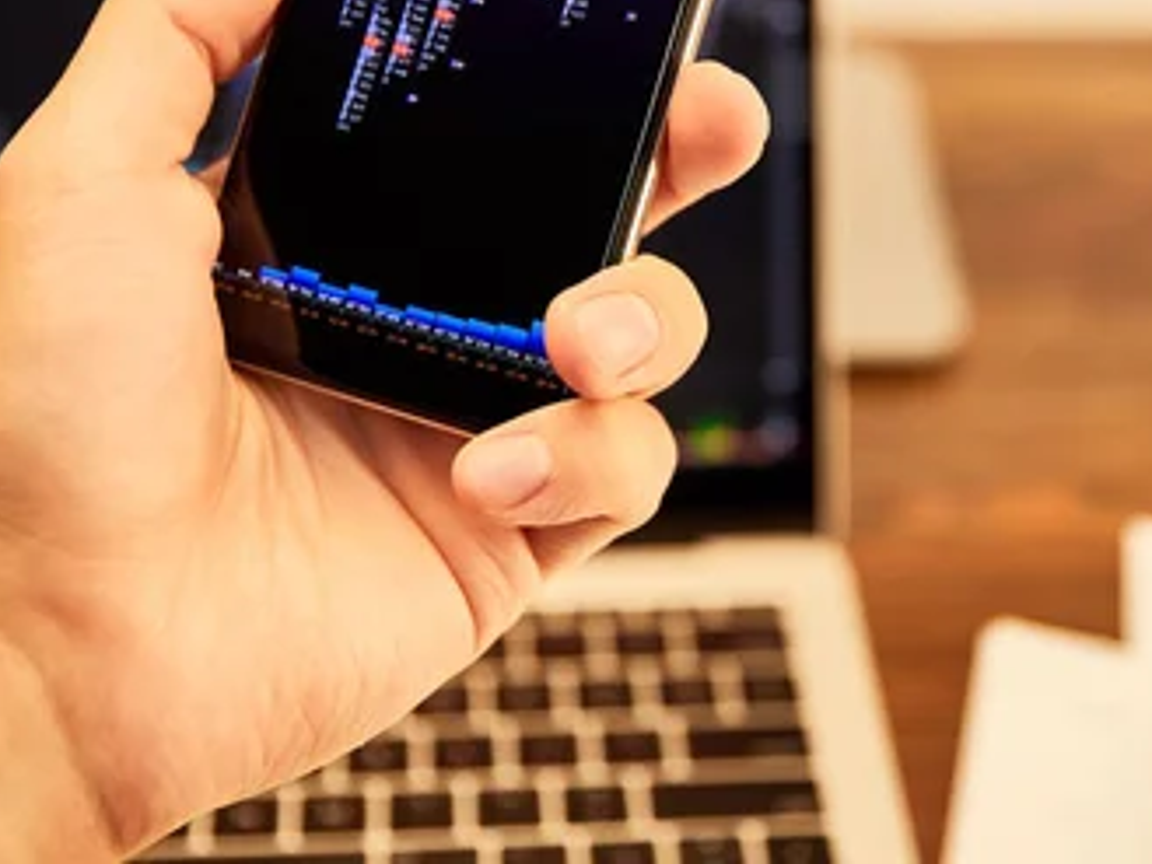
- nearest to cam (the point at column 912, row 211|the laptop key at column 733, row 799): laptop key at column 733, row 799
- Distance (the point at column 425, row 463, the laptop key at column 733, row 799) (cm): 8.6
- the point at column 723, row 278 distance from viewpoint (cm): 73.7
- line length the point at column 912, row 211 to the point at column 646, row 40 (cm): 22.5
